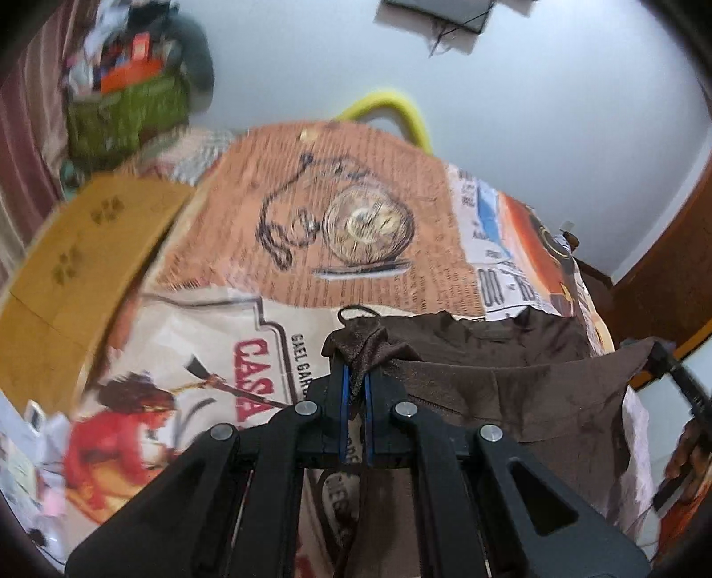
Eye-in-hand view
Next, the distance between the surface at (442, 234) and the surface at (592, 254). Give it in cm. about 192.4 centimeters
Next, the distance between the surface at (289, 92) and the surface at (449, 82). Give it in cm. about 69.3 centimeters
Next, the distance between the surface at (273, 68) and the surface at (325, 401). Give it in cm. about 131.6 centimeters
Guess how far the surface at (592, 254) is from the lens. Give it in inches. about 57.2 inches
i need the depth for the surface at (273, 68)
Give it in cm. about 87.1 centimeters
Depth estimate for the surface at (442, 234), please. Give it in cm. about 39.5 centimeters
